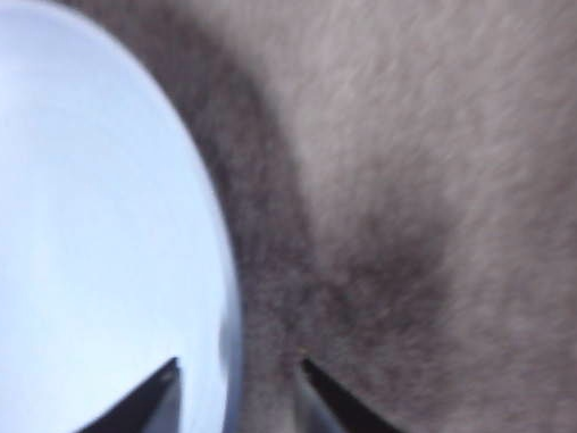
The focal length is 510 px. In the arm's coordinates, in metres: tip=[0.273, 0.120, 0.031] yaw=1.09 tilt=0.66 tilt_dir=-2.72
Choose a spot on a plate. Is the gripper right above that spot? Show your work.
Plate: at (51, 256)
Going straight down, the gripper lands at: (284, 379)
Gap right in the image ≈ -0.087 m
Gap up in the image ≈ 0.036 m
Image right, in the arm's axes = (cos(yaw), sin(yaw)) = (cos(1.09), sin(1.09)) = (0.462, 0.887)
Image up, in the arm's axes = (-sin(yaw), cos(yaw)) = (-0.887, 0.462)
Move = gap right · image right + gap up · image up = -0.087 · (0.462, 0.887) + 0.036 · (-0.887, 0.462) = (-0.072, -0.061) m
New position = tip + move = (0.273, 0.120) + (-0.072, -0.061) = (0.201, 0.059) m
Distance to move = √((-0.072)² + (-0.061)²) = 0.094 m
Lined up (within 0.02 m)? 0.094 ≥ 0.02, so no
